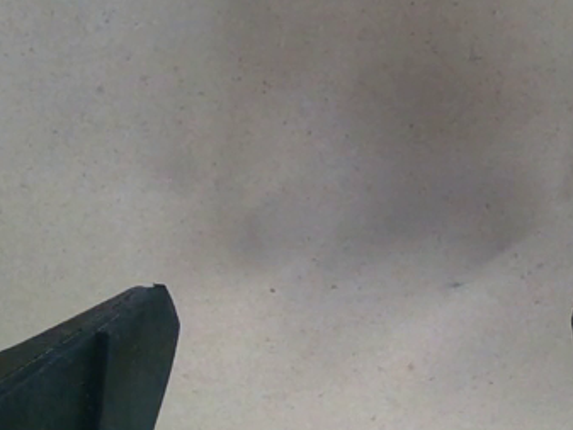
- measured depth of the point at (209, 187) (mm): 180
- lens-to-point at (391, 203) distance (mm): 172
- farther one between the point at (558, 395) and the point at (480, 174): point at (558, 395)
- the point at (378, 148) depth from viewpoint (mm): 166
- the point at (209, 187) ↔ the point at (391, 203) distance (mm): 43
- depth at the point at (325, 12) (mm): 154
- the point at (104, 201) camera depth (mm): 187
